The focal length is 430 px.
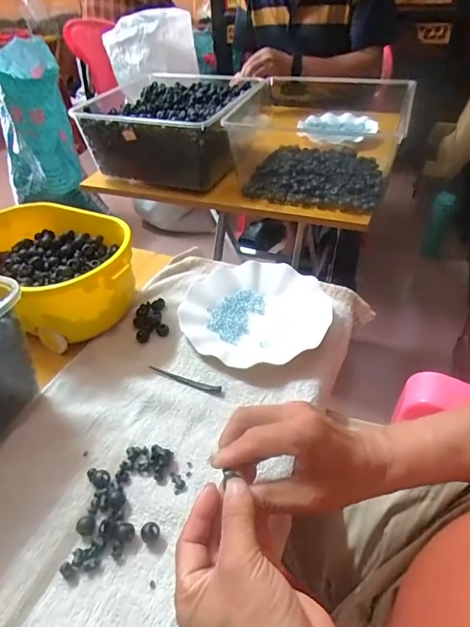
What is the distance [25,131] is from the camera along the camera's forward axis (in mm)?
1382

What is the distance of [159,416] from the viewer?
443 mm

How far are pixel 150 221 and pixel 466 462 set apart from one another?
150.5 centimetres

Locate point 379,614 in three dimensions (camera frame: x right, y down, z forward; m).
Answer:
(0.118, 0.246, 0.351)

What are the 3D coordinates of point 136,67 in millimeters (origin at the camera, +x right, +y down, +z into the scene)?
(-304, -760, 1329)

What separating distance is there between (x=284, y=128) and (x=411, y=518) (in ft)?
2.945

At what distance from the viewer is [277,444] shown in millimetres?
312

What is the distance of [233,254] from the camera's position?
1.418 meters

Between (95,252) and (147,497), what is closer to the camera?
(147,497)

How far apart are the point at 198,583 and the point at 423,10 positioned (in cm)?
182.3

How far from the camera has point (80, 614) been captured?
320 mm

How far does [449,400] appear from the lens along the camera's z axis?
432mm

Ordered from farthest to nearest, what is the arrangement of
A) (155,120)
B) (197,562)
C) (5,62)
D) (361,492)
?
(5,62) > (155,120) > (361,492) > (197,562)

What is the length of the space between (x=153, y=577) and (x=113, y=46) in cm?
150.0

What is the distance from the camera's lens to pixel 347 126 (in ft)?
3.382

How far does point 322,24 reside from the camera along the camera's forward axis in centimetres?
122.2

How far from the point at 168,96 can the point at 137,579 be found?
36.85 inches

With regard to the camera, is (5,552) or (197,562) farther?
(5,552)

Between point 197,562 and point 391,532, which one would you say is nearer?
point 197,562

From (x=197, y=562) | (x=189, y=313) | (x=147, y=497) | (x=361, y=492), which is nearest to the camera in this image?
(x=197, y=562)

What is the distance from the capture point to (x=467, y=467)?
35.0 centimetres

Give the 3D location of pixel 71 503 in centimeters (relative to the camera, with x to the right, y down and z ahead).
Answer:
(-14.6, 17.0, 38.5)

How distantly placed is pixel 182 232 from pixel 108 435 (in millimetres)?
1338
